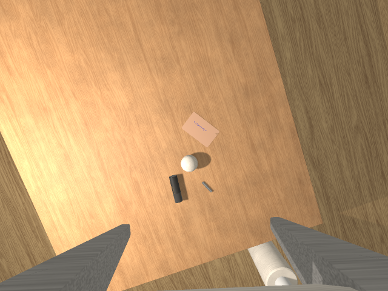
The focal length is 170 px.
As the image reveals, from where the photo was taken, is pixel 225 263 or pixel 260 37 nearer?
pixel 260 37

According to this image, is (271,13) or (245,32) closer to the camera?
(245,32)

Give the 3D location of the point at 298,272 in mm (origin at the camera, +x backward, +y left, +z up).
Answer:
(-86, -54, -66)

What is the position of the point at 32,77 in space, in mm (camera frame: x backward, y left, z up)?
(-414, 405, 171)

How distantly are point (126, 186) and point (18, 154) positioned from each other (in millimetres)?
290

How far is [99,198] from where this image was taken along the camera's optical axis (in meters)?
0.445

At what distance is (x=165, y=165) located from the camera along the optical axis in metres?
0.440

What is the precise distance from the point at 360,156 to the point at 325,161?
0.819 ft

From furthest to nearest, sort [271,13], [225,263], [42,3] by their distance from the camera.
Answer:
[225,263] > [271,13] > [42,3]

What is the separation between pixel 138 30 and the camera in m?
0.409

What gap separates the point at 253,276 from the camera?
4.071 feet

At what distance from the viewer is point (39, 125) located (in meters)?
0.425

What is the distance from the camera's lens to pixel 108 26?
0.407 m

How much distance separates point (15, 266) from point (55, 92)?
5.241ft

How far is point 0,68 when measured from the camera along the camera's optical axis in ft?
1.348

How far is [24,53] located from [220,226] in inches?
26.30

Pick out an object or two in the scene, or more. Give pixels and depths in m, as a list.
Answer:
- card [200,129]: 0.432 m
- battery [175,189]: 0.425 m
- ball [189,163]: 0.398 m

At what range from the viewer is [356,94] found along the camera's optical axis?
3.726ft
